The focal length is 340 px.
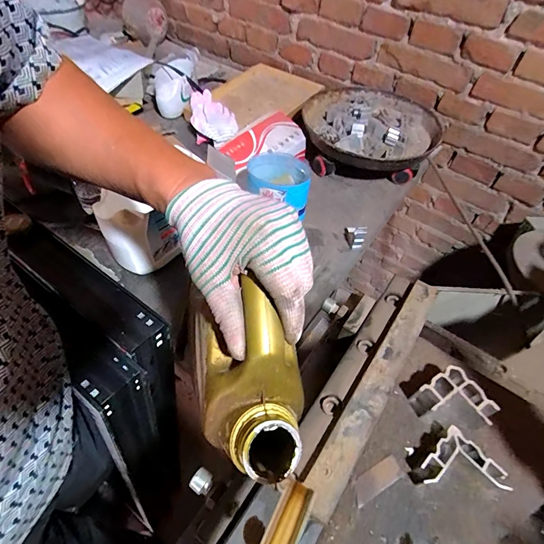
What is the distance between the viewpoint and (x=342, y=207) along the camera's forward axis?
75.9 centimetres

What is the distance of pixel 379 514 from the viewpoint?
0.269 m

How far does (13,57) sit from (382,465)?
45.2 centimetres

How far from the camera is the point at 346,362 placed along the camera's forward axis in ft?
1.139

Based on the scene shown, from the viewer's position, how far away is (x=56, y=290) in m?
0.473

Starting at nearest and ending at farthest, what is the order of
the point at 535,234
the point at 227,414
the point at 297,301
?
the point at 297,301 < the point at 227,414 < the point at 535,234

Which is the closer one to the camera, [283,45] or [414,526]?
[414,526]

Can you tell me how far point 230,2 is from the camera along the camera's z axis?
1009mm

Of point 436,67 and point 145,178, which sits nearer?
point 145,178

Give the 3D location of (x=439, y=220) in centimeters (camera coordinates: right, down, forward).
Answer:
(51.9, -16.1, 104.6)

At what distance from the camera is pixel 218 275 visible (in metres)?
0.258

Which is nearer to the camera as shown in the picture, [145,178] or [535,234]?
[145,178]

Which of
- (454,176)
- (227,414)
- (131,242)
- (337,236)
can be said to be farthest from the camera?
(454,176)

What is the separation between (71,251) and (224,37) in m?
0.923

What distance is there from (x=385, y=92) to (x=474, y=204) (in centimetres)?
40.3

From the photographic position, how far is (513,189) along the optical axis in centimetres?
89.2

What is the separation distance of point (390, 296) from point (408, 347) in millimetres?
68

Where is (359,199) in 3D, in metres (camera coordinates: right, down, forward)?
(0.199, -0.166, 0.772)

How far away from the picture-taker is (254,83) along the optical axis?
101.3 cm

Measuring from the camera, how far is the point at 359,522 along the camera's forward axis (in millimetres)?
265

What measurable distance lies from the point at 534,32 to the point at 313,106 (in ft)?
1.492

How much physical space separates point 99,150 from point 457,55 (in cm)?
85.7

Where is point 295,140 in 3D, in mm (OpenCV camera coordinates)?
(53, -301, 775)
